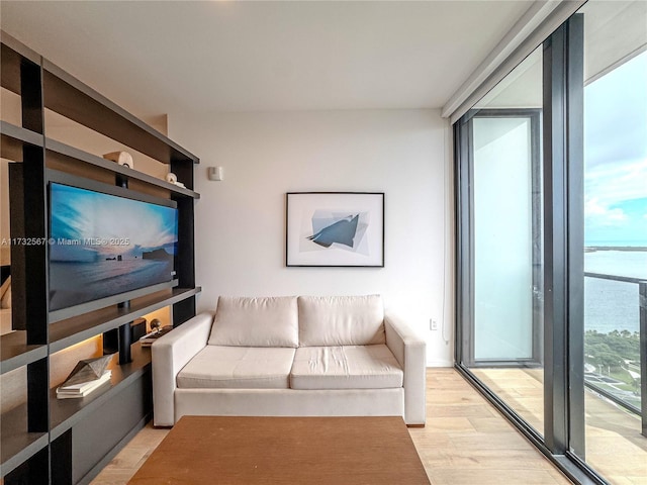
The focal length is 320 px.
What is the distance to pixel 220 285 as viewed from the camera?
3250mm

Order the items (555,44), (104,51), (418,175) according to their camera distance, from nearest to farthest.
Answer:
(555,44)
(104,51)
(418,175)

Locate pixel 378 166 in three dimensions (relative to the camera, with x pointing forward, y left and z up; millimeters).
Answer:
(3227, -555, 769)

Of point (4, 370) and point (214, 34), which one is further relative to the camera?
point (214, 34)

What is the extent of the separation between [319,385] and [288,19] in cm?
231

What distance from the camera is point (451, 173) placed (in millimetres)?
3225

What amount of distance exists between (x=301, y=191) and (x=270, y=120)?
0.78 m

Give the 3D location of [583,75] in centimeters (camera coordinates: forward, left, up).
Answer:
(170, -138, 89)

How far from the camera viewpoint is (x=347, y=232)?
3199 millimetres

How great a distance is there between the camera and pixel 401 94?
113 inches

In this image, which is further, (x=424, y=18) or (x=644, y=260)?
(x=424, y=18)

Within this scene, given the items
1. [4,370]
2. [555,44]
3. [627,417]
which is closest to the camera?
[4,370]

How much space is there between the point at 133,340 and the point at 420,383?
2.36 metres

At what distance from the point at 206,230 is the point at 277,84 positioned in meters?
1.56

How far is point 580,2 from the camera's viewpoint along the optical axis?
5.19 feet

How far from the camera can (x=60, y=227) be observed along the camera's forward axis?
1625 mm

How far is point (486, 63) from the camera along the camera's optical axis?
7.45 ft

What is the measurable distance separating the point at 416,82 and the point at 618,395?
2.44 m

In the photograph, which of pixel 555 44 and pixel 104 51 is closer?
pixel 555 44

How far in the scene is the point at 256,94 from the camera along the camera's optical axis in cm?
285

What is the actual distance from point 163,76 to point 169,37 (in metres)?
0.56

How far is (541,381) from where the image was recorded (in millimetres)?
2035

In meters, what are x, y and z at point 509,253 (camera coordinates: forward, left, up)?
(2.49, -1.44, -0.08)
